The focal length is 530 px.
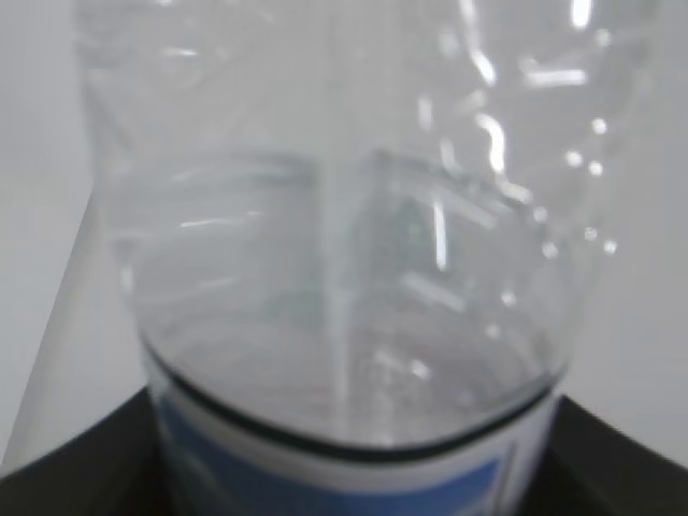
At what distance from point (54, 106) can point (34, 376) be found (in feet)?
0.713

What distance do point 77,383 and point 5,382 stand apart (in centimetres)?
4.9

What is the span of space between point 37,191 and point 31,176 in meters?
0.013

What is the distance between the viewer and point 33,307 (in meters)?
0.418

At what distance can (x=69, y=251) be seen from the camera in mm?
462

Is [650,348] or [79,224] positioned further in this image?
[79,224]

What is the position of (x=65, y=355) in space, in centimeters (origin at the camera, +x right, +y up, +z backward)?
(-22.6, -9.4, -42.8)

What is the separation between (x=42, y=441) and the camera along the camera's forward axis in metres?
0.401

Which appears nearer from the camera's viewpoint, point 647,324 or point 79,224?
point 647,324

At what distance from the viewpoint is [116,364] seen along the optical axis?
1.384ft

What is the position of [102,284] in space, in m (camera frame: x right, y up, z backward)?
(-0.206, -0.039, -0.450)

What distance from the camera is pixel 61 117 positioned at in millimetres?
442

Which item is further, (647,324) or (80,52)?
(80,52)

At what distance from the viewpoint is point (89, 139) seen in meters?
0.480

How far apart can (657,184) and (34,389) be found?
1.576 feet

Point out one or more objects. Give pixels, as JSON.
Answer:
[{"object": "bottle", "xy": [344, 215]}]

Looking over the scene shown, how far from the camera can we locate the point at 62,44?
1.445 ft

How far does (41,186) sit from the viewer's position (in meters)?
0.421
